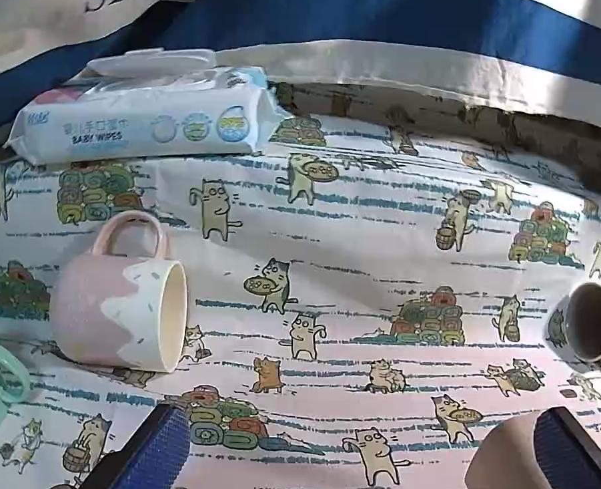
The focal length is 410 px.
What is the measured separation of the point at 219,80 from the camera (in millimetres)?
289

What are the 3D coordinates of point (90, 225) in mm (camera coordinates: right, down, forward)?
(-172, -19, 304)

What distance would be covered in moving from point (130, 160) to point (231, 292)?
0.138 m

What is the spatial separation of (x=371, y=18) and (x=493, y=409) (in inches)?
13.70

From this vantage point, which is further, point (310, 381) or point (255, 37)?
point (255, 37)

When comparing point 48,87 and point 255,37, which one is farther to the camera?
point 255,37

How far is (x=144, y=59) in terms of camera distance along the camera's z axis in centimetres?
28.1

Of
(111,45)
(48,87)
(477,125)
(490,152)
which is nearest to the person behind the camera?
(48,87)

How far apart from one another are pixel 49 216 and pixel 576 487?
363 millimetres

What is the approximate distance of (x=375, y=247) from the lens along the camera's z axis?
1.089 ft

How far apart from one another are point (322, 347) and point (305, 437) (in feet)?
0.352

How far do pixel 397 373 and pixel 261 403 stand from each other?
115 mm

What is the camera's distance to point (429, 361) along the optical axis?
0.331m

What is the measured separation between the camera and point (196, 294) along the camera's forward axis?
341 millimetres

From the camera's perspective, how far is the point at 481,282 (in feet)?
1.177

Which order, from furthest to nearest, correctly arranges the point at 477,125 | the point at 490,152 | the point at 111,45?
the point at 477,125 → the point at 490,152 → the point at 111,45

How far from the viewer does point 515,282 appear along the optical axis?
1.191ft

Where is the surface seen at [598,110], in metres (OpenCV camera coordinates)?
(0.305, -0.153, 0.333)

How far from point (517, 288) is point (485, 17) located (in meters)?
0.262

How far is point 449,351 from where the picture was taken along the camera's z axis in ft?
1.140

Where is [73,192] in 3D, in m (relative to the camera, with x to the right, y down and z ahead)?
(-0.181, -0.045, 0.290)

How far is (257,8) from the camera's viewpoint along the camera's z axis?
308 mm

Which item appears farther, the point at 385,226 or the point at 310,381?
the point at 385,226
